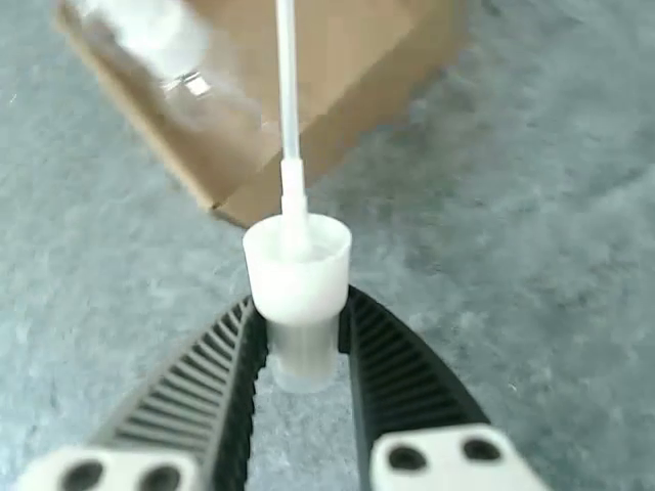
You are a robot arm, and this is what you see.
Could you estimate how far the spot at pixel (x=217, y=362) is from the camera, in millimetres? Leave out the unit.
101
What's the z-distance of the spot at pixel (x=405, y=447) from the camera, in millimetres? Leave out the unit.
76
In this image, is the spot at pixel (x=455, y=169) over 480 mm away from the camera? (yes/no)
no
